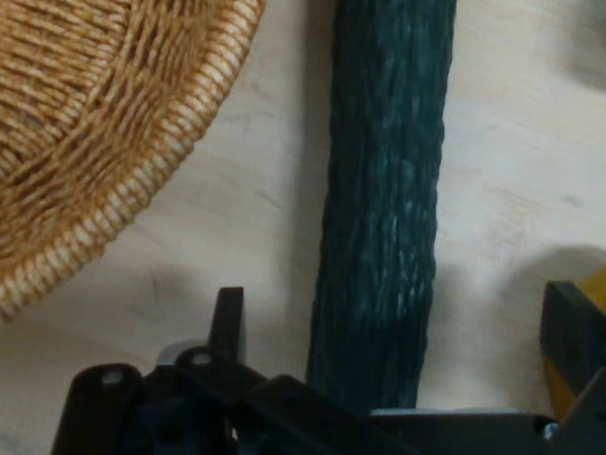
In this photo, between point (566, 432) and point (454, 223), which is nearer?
point (566, 432)

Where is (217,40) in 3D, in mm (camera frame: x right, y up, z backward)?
(-20, 43, -157)

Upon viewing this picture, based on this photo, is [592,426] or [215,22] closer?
[592,426]

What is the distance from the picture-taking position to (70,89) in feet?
0.73

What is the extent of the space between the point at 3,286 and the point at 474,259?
0.506 ft

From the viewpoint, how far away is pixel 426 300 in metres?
0.20

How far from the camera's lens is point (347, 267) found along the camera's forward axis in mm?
201

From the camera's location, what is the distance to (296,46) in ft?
0.78

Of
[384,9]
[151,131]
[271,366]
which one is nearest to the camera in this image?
[151,131]

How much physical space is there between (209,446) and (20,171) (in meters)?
0.12

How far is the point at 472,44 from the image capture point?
0.24 m

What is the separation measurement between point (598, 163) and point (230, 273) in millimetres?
136

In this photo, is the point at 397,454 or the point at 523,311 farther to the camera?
the point at 523,311

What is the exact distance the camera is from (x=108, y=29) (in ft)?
0.73

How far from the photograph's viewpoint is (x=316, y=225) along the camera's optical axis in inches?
9.18

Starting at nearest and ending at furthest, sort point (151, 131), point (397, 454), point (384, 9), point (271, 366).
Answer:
point (397, 454) → point (151, 131) → point (384, 9) → point (271, 366)

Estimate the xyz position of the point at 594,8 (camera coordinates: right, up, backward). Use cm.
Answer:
(10.4, 7.9, -24.8)

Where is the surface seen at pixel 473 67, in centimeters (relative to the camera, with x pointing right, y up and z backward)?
(6.0, 5.7, -24.3)

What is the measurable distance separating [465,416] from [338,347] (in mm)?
83

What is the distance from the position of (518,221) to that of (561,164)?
0.085ft

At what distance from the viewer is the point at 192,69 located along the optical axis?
0.516 ft

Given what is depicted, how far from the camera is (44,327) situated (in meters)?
0.22

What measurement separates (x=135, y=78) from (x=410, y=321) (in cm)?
11.7
